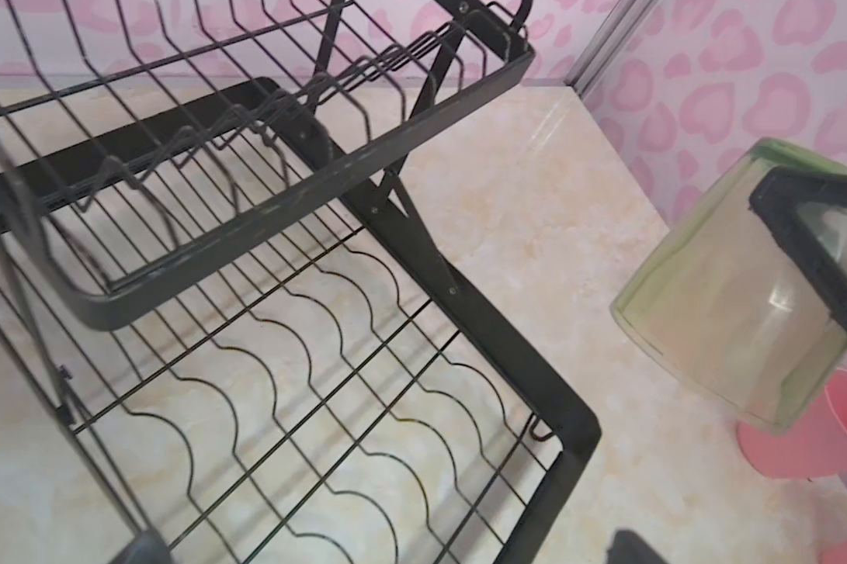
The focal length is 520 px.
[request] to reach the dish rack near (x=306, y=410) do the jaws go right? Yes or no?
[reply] No
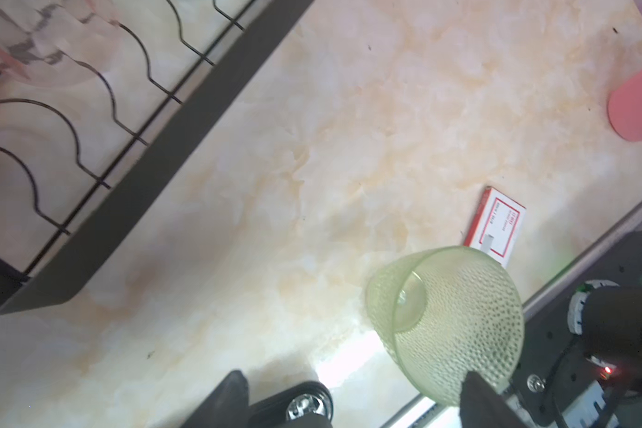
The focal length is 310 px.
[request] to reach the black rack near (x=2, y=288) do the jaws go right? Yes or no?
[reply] No
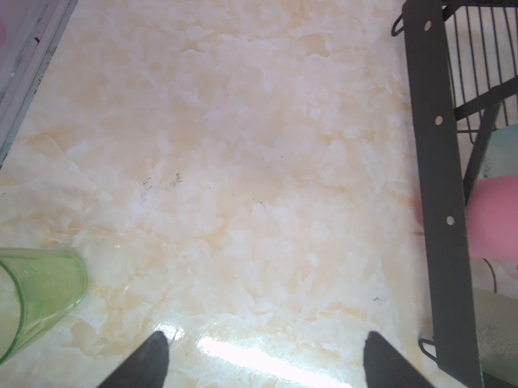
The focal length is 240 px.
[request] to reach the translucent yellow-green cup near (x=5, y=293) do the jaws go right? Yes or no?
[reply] No
